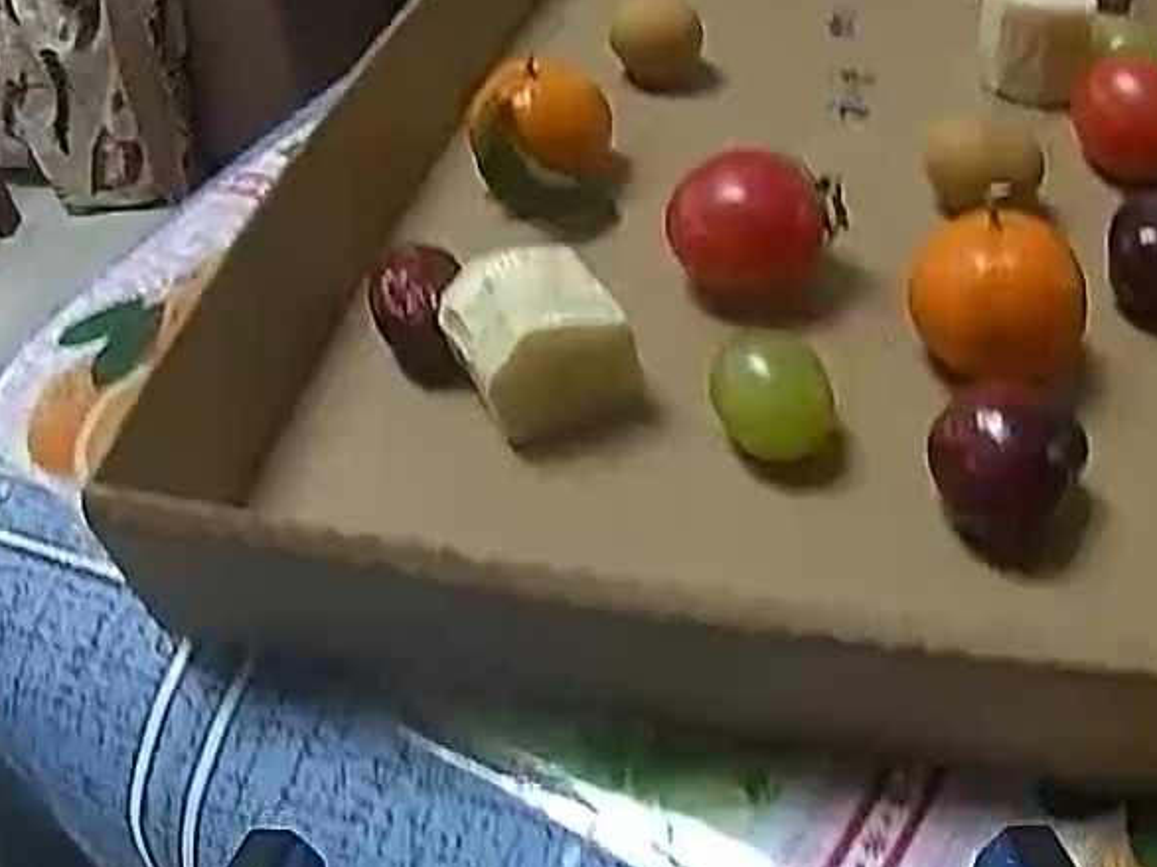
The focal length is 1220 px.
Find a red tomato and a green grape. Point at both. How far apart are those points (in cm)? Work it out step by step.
Red tomato: pixel (749, 222), depth ≈ 24.3 cm
Green grape: pixel (771, 394), depth ≈ 22.1 cm
Gap across the image ≈ 3.8 cm
Depth gap = 24.3 - 22.1 = 2.2 cm
Total distance = √(gap across the image² + depth gap²) = √(3.8² + 2.2²) = 4.4 cm
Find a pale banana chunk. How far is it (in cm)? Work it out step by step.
Position in the image: (541, 340)
Opposite edges: (495, 252), (591, 433)
Span in pixels = √((591 - 495)² + (433 - 252)²) = 205 px
Real span ≈ 4.0 cm
Depth = focal length · real span / span in pixels = 1220 · 4.0 / 205 = 23.8 cm
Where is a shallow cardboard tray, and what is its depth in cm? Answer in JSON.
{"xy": [707, 619], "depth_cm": 16.7}
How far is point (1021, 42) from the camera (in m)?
0.30
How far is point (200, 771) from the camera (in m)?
0.21
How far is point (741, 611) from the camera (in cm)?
16.6
